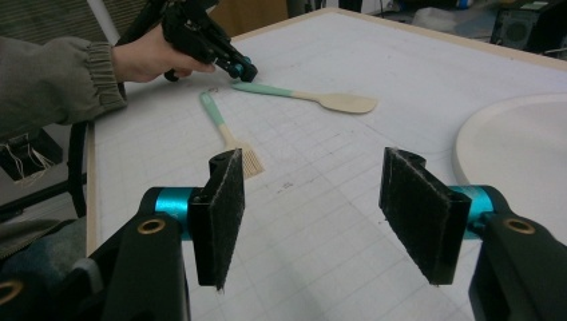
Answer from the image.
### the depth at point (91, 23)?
Point (91, 23) sits 86.7 in from the camera.

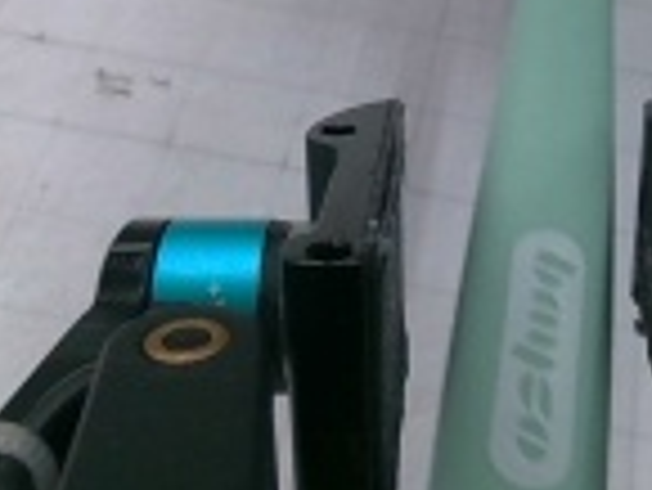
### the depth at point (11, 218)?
Point (11, 218) sits 7.6 in from the camera.

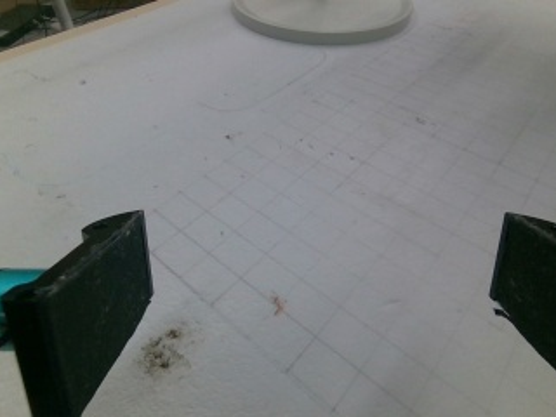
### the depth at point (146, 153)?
Point (146, 153) sits 10.2 in from the camera.

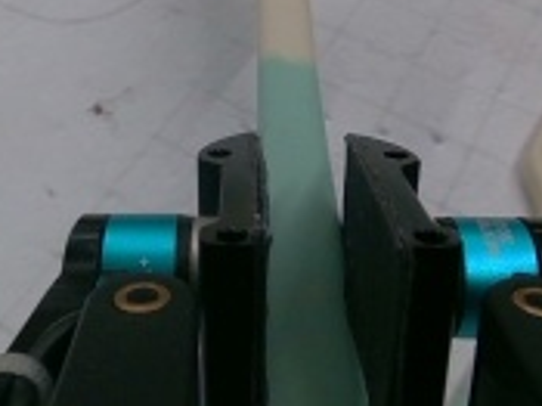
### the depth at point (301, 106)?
Point (301, 106) sits 4.0 in from the camera.

